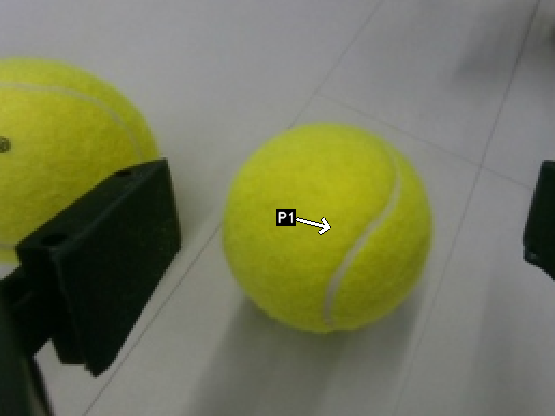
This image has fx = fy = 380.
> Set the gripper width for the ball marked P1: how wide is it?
about 5.9 cm
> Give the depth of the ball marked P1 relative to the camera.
about 9.4 cm
